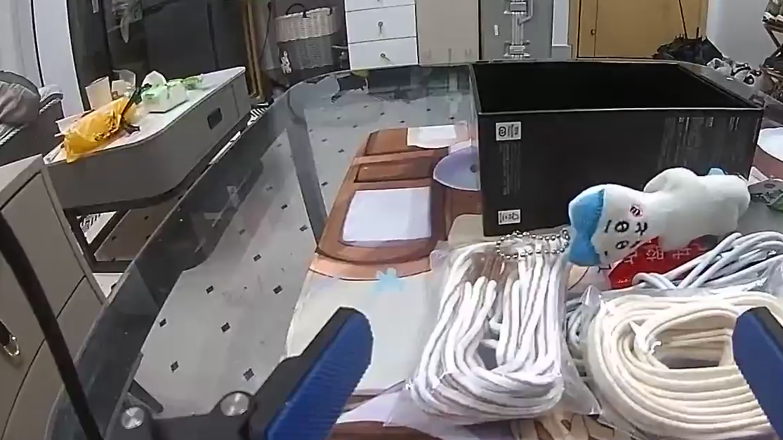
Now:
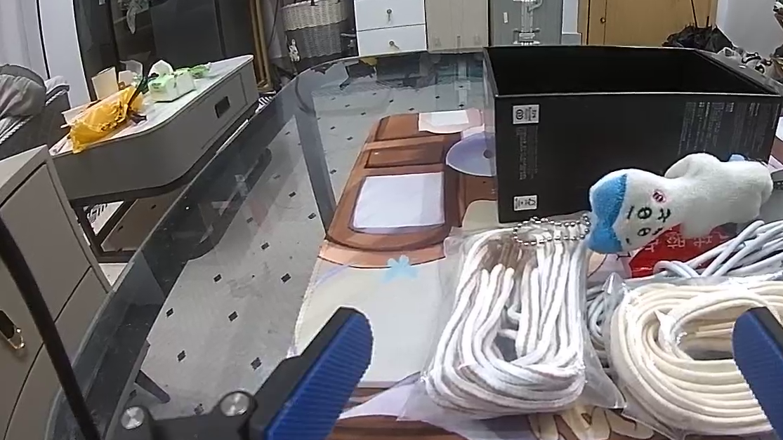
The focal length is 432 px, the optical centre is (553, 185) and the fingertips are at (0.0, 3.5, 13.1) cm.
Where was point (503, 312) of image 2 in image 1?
[485, 322]
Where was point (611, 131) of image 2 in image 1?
[592, 146]
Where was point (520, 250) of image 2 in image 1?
[502, 263]
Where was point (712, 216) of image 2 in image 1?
[689, 229]
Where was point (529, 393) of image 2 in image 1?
[509, 400]
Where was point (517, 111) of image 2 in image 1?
[500, 128]
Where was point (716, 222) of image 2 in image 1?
[694, 234]
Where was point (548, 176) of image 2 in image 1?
[530, 191]
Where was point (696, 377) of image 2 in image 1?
[672, 385]
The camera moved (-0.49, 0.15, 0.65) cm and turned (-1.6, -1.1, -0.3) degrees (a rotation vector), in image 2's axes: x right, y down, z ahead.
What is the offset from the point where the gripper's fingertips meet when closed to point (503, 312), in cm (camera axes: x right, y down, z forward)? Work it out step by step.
In image 1: (485, 322)
Lens distortion: too large to triangulate
Depth ≈ 15.6 cm
Right of the camera = (x - centre x) × depth / focal length = (503 - 553) × 15.6 / 432 = -1.8 cm
Down from the camera = (y - centre y) × depth / focal length = (312 - 185) × 15.6 / 432 = 4.6 cm
Offset = (right, down, depth) - fingertips = (-1.8, 4.6, 15.6) - (0.0, 3.5, 13.1) = (-1.8, 1.1, 2.5) cm
If I closed now, would that point be between the fingertips? no
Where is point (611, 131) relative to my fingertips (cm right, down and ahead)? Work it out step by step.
In image 1: (592, 146)
Lens distortion: too large to triangulate
Depth ≈ 22.5 cm
Right of the camera = (x - centre x) × depth / focal length = (611 - 553) × 22.5 / 432 = 3.0 cm
Down from the camera = (y - centre y) × depth / focal length = (131 - 185) × 22.5 / 432 = -2.8 cm
Offset = (right, down, depth) - fingertips = (3.0, -2.8, 22.5) - (0.0, 3.5, 13.1) = (3.0, -6.3, 9.4) cm
If I closed now, would that point be between the fingertips? no
